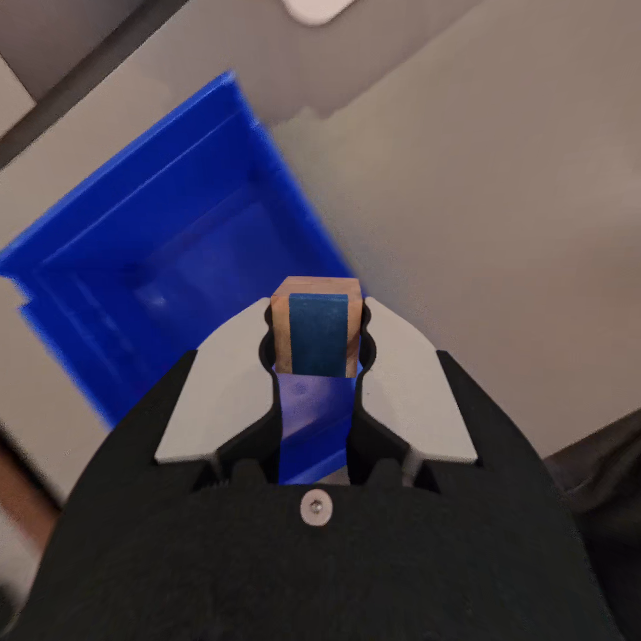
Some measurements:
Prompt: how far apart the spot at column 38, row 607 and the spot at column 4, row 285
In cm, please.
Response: 40.4

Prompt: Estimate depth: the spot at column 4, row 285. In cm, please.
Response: 29.5

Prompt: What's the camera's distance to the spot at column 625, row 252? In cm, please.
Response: 25.9

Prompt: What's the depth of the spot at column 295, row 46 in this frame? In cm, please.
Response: 24.8

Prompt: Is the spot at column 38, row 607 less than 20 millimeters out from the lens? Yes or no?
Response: No

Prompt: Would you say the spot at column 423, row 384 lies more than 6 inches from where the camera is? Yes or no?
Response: No

